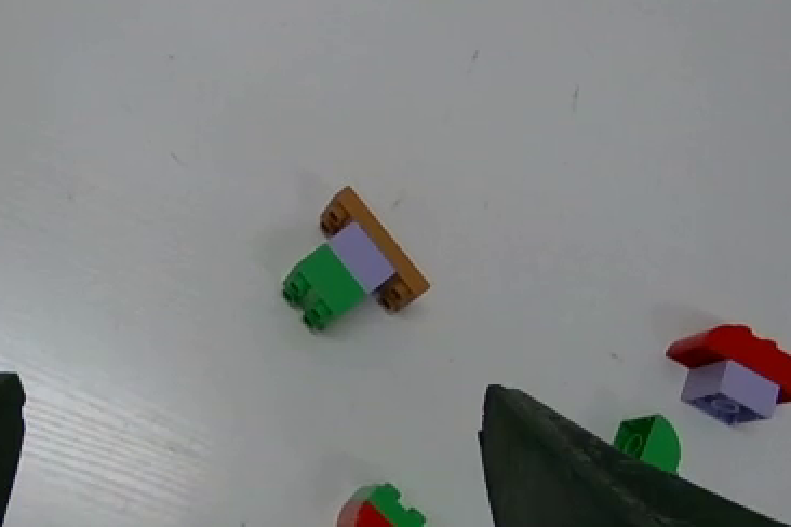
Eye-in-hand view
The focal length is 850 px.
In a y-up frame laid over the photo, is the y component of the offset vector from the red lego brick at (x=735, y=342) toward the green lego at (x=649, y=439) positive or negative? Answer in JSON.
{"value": "negative"}

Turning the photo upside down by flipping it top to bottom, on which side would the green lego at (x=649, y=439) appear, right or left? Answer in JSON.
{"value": "right"}

